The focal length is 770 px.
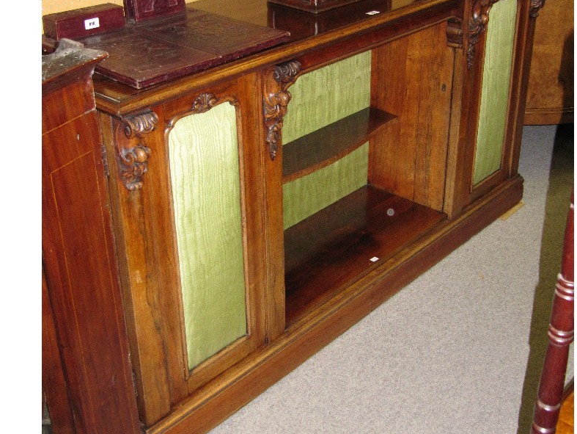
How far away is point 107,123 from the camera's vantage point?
2.06m

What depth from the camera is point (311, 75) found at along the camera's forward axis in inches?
129

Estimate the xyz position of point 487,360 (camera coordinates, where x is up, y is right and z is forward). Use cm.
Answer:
(-58, 80, 306)

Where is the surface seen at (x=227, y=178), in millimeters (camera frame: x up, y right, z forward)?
(120, -192, 2420)

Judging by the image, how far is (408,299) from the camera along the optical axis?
341 cm

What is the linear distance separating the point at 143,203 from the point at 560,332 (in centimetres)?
120

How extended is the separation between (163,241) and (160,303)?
0.21 metres

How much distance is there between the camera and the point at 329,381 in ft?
9.65

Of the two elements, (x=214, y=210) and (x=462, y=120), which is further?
(x=462, y=120)

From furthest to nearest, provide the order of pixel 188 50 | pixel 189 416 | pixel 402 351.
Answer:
pixel 402 351 > pixel 189 416 > pixel 188 50

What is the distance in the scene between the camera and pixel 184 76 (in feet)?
6.86

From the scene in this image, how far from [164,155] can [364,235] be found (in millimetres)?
1497

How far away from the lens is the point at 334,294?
3.09 metres

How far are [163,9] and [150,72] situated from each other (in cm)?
50

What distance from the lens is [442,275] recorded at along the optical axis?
3.58 metres

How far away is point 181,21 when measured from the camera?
245cm

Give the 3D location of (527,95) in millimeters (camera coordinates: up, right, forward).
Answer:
(698, 1371, 4355)

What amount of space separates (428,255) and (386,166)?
1.73 feet

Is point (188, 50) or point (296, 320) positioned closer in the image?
point (188, 50)

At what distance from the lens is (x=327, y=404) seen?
284 centimetres

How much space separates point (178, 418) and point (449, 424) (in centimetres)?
96

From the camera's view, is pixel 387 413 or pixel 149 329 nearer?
pixel 149 329

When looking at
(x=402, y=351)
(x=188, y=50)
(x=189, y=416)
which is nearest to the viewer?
(x=188, y=50)
